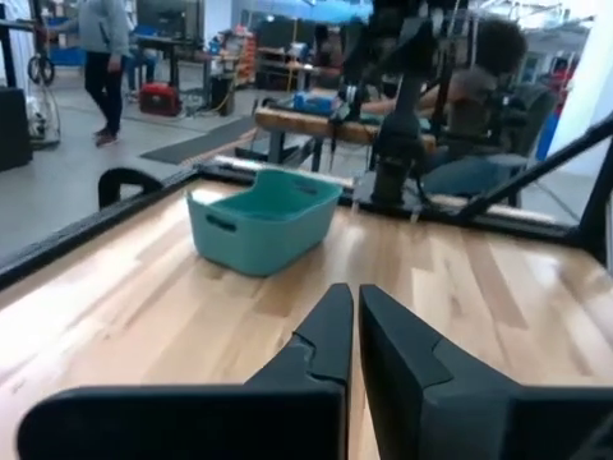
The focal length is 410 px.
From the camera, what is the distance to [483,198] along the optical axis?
0.70 m

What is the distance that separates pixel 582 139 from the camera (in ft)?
2.07

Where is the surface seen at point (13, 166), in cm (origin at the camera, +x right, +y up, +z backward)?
(-216.3, 46.7, -314.1)

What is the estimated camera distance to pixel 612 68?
343.4cm

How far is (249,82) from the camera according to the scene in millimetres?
4839

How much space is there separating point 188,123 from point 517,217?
4.83 metres

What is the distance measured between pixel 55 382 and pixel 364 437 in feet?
0.78

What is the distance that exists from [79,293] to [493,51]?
1.646 feet

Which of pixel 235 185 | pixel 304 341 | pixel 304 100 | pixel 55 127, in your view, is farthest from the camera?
pixel 55 127

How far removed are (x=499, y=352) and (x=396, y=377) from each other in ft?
1.31

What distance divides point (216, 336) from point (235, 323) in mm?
26

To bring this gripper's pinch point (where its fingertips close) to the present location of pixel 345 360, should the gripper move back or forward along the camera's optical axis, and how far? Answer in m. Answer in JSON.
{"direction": "back", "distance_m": 0.042}

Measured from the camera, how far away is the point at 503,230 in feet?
2.32

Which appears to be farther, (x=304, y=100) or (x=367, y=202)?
(x=304, y=100)

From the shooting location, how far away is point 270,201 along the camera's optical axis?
0.65m

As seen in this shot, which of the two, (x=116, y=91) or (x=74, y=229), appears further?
(x=116, y=91)

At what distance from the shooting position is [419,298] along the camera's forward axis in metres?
0.49

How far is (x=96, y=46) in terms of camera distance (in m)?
3.40

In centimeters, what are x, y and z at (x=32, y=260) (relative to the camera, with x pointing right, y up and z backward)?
(-29.1, -3.2, -45.1)

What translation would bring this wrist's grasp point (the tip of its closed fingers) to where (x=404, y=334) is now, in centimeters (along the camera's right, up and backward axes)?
(0.3, 0.1, 3.3)

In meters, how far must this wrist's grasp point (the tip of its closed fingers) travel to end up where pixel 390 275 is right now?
0.43

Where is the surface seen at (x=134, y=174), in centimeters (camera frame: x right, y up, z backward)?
(-26.8, 8.7, -66.0)

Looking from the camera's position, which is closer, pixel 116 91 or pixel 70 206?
pixel 70 206

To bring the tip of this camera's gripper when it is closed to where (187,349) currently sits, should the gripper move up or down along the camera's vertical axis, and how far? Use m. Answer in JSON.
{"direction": "down", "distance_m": 0.086}

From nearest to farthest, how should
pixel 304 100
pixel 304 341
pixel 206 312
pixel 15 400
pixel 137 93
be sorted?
1. pixel 304 341
2. pixel 15 400
3. pixel 206 312
4. pixel 304 100
5. pixel 137 93

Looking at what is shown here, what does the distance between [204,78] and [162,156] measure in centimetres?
158.5

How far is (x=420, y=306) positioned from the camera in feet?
1.56
